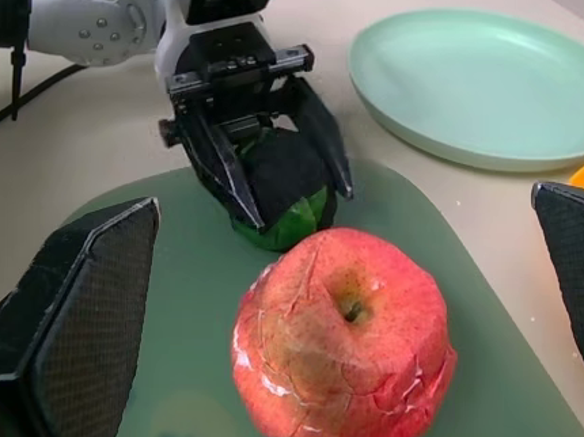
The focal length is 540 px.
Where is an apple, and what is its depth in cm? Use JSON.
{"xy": [344, 357], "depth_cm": 16.4}
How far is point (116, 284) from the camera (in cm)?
7.8
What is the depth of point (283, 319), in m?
0.17
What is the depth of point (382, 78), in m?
0.40
